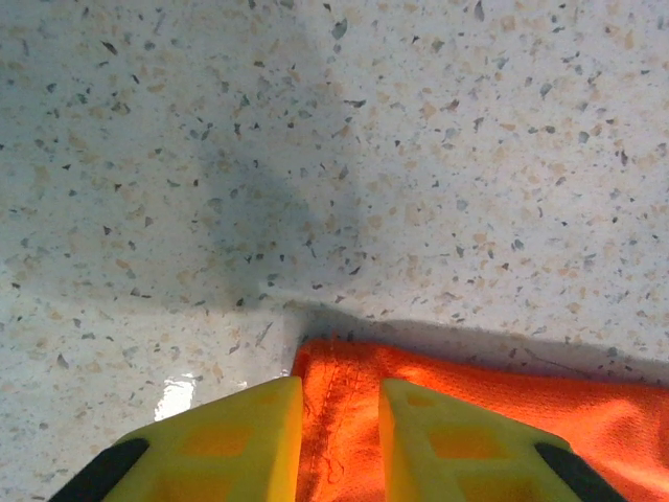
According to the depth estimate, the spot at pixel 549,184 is 11cm from the camera.
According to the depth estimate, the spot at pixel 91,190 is 10cm from the camera.
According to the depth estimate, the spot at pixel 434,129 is 10cm from the camera.
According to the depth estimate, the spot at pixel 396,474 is 7cm from the camera.
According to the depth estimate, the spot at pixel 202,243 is 10cm from the camera.
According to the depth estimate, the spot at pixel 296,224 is 10cm from the camera.
